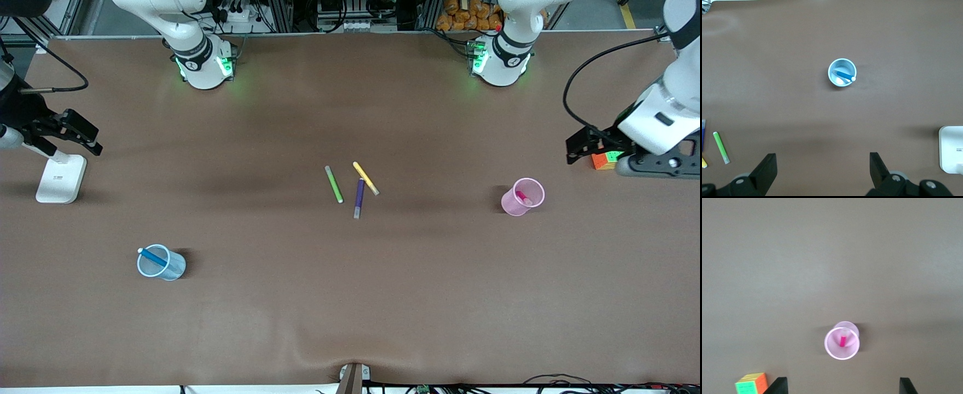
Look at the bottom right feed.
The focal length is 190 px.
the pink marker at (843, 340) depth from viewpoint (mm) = 578
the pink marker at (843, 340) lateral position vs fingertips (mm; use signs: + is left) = +29
